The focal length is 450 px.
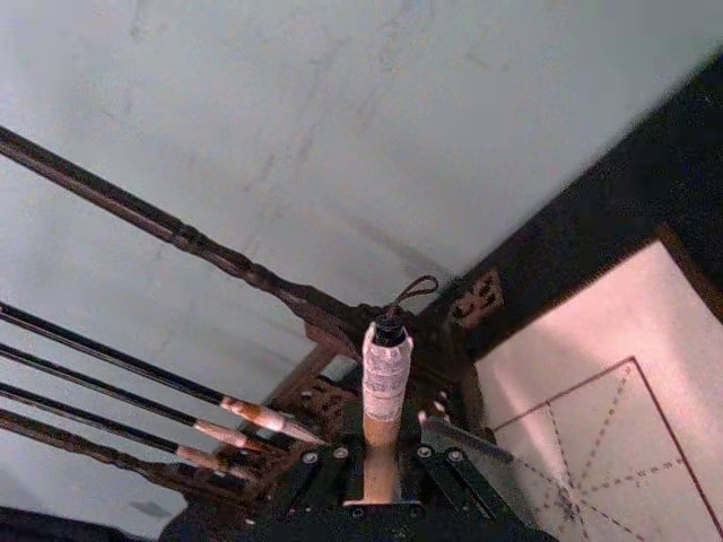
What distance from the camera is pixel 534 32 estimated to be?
257mm

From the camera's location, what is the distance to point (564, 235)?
0.295 metres

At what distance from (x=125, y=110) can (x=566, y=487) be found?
344mm

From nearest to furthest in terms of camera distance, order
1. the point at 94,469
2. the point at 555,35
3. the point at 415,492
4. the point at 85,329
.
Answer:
1. the point at 415,492
2. the point at 555,35
3. the point at 85,329
4. the point at 94,469

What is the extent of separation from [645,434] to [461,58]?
22.3 centimetres

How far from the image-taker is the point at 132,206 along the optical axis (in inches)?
8.38

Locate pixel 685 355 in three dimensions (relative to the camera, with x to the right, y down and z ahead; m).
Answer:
(0.143, 0.037, 0.193)

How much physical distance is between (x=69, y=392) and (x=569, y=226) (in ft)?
1.915

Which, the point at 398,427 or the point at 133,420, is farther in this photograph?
the point at 133,420

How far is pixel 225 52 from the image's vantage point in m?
0.271

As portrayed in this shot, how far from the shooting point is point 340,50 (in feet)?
0.879

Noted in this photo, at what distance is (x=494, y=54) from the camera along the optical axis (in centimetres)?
26.6

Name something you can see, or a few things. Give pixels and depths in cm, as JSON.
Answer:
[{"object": "white end cap", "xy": [386, 364], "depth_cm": 13.3}]

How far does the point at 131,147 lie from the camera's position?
0.316 meters

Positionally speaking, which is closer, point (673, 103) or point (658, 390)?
point (658, 390)

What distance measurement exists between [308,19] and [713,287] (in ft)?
0.817

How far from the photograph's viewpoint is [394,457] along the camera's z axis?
6.14 inches

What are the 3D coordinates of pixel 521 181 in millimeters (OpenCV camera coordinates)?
(118, -65, 321)
